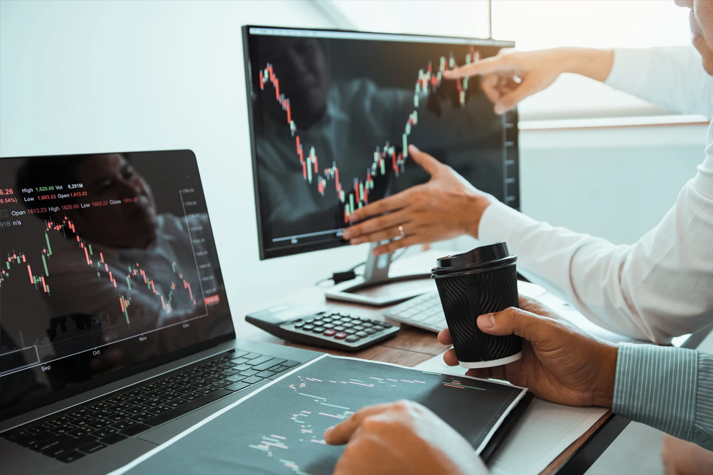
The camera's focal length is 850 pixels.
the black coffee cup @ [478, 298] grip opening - 7 cm
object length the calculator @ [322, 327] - 18 cm
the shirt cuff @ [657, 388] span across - 11 cm
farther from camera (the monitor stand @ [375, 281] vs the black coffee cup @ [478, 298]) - The monitor stand
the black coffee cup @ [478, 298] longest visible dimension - 11 cm
